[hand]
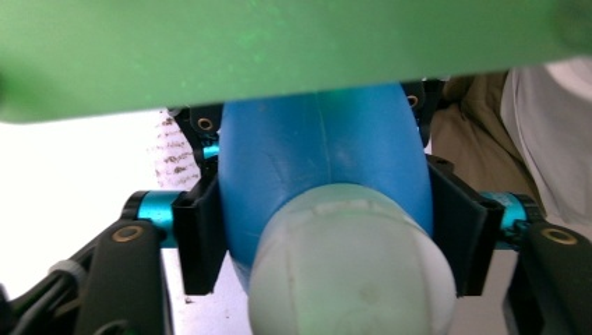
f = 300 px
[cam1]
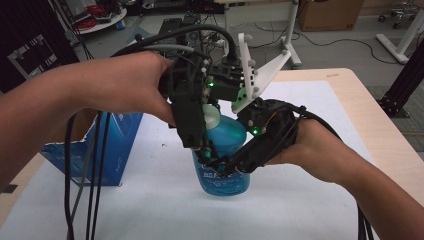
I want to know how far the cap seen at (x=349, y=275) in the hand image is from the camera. 54 mm
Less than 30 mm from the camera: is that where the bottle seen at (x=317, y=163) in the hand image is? no
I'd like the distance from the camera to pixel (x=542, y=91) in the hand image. 332 mm
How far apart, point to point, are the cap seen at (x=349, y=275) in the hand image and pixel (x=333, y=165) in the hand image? 28 mm
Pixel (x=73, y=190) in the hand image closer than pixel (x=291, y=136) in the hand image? no
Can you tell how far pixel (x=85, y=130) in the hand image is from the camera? 278 mm
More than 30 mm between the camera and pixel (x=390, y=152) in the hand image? yes
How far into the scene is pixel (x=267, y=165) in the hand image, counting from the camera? 75 mm
